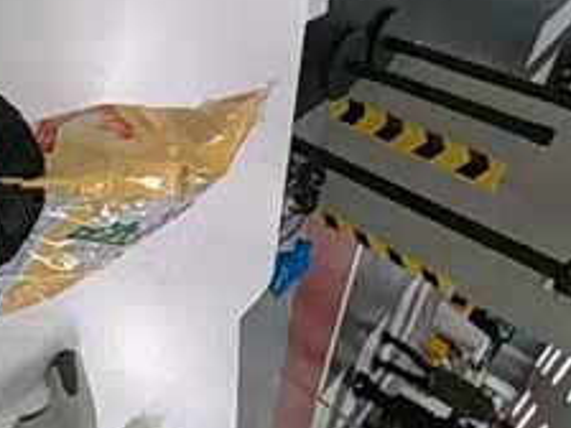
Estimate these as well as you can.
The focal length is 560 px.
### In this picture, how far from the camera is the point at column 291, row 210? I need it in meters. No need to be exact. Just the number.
2.64

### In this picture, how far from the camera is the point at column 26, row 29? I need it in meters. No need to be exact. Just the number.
0.31

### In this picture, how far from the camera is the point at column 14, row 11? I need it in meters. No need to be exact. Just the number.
0.30

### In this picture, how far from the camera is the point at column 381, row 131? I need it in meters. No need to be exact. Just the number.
2.48

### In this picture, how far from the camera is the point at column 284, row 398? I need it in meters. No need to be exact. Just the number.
4.45

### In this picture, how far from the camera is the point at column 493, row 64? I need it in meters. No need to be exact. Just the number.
5.10

